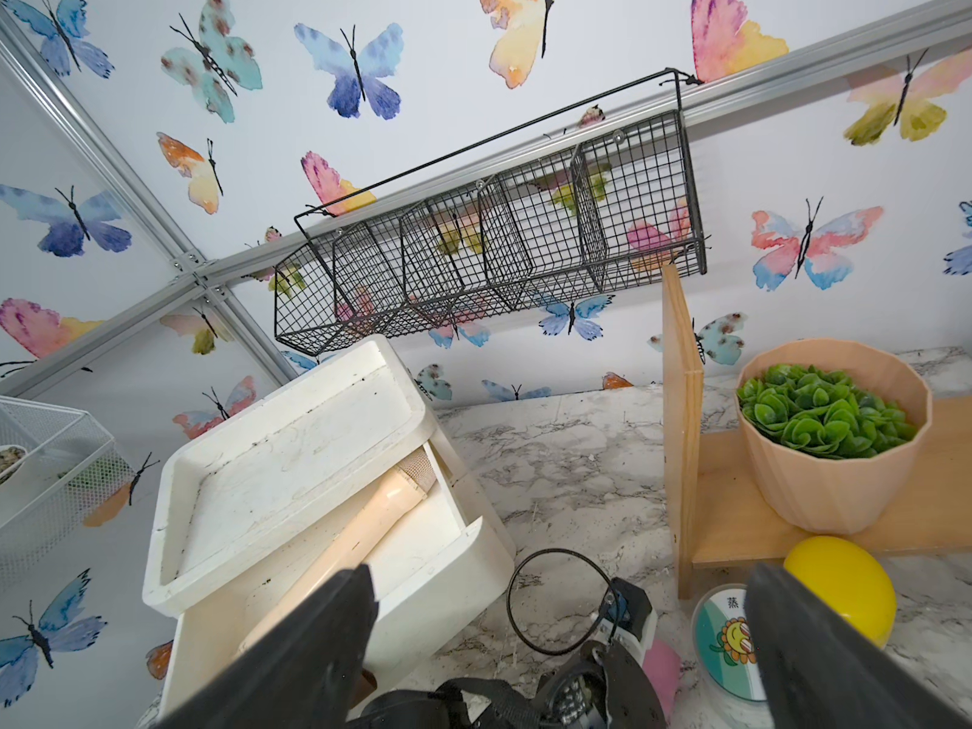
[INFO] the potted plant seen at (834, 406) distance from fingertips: 31.1 centimeters
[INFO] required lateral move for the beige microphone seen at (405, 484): left
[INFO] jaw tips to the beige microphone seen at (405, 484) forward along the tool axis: 25.5 centimeters
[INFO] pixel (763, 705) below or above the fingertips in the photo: below
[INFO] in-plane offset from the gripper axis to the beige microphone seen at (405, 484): left: 14.7 centimeters, down: 20.1 centimeters
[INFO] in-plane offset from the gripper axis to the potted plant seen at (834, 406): right: 21.9 centimeters, down: 8.1 centimeters
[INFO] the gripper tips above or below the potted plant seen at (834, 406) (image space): below
